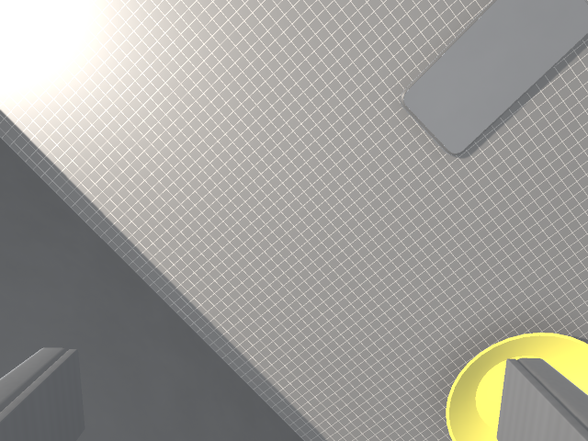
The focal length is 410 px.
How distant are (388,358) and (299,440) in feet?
1.29

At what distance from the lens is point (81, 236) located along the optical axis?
608 mm

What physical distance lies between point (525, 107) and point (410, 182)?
0.11m

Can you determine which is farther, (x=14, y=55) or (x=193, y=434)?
(x=193, y=434)

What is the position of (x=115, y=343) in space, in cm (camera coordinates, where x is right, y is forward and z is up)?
(-22.6, 51.9, -15.5)

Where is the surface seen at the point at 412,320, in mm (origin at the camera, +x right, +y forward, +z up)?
(115, 401, -97)

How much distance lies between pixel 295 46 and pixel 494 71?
0.17m

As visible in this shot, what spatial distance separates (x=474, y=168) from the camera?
0.36 metres

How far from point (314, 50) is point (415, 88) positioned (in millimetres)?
91

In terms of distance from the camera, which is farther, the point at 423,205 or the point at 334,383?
the point at 334,383

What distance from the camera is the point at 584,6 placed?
323 mm

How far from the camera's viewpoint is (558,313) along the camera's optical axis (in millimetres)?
393

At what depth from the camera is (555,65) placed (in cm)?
33.5

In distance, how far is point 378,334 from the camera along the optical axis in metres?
0.41

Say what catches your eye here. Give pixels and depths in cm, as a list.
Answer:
- phone (491,67): 33.6 cm
- plate (487,378): 40.8 cm

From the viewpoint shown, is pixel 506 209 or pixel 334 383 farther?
pixel 334 383

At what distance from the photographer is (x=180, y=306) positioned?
406 mm

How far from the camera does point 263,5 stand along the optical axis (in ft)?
1.11
